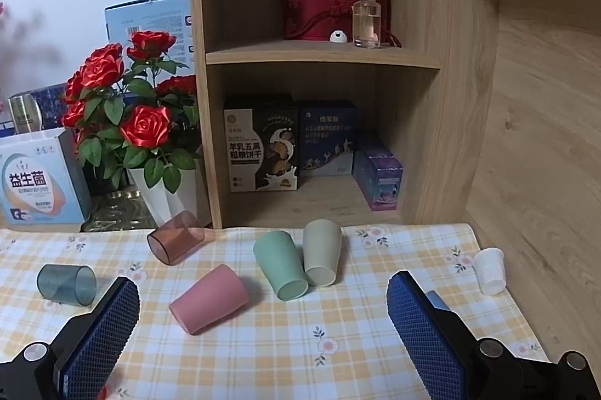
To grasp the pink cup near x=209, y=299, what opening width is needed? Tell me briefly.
Something like 6.9 cm.
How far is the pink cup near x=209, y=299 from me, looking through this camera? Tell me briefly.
Estimated at 46.5 cm.
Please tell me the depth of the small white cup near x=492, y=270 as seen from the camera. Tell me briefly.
Roughly 47.9 cm from the viewpoint.
